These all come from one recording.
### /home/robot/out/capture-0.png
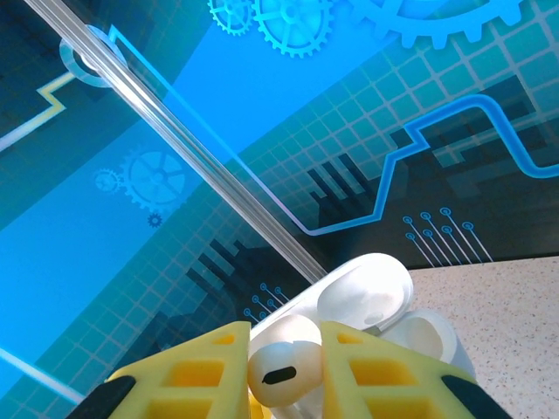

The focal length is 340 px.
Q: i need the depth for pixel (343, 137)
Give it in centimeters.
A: about 57.0cm
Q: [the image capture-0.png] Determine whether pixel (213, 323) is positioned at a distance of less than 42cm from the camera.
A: no
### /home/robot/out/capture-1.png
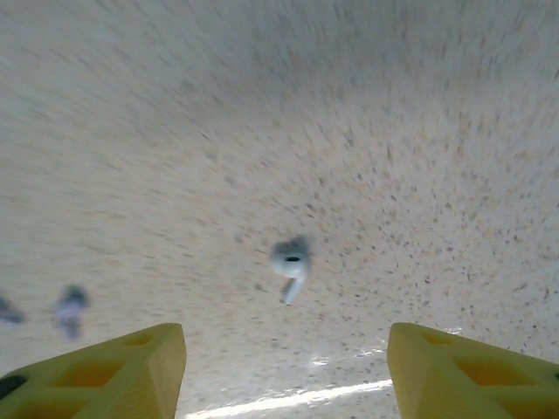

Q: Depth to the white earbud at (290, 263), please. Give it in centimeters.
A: about 19.8cm
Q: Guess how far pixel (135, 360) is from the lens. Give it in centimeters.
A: about 7.0cm
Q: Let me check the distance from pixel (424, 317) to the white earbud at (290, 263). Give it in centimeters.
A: about 8.4cm
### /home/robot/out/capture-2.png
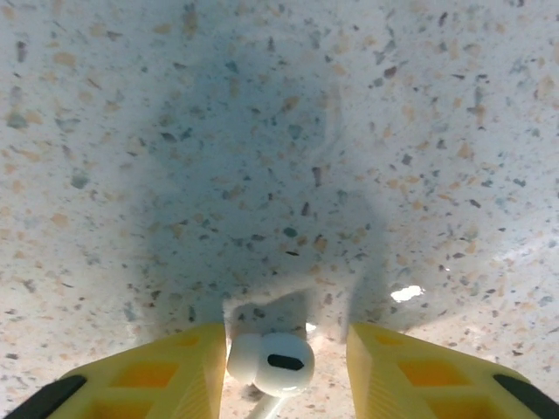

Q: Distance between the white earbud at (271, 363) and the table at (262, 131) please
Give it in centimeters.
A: about 5.5cm
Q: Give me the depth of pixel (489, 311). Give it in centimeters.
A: about 9.7cm
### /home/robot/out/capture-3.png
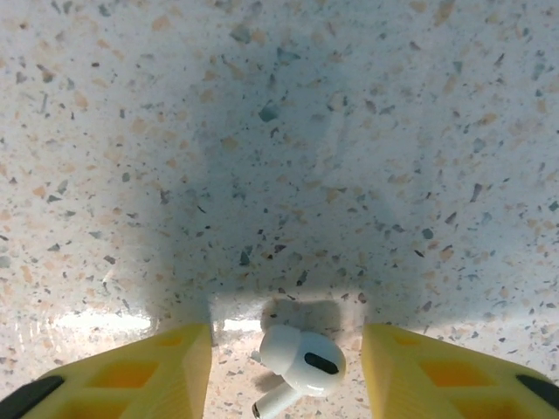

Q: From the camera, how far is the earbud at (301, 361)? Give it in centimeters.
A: about 8.4cm
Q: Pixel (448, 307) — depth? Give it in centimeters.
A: about 9.6cm
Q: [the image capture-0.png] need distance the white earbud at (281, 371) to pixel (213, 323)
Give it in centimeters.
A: about 71.7cm
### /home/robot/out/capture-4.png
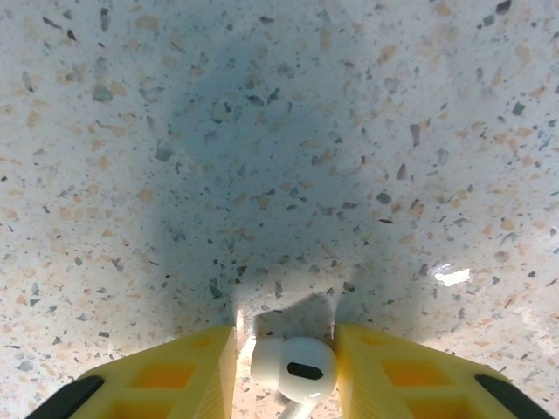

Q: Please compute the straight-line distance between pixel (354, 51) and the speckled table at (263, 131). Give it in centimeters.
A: about 2.4cm
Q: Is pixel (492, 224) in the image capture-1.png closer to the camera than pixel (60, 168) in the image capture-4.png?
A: no
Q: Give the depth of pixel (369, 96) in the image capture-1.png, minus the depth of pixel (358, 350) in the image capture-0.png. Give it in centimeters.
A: 11.8cm
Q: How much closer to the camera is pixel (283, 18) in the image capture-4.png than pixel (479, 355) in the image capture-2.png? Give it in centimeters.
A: 3.5cm
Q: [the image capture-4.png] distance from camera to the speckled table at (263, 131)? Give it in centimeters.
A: about 7.4cm
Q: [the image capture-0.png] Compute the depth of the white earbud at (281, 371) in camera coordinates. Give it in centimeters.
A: about 7.7cm
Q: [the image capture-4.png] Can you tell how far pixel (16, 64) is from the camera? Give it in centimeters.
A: about 7.0cm
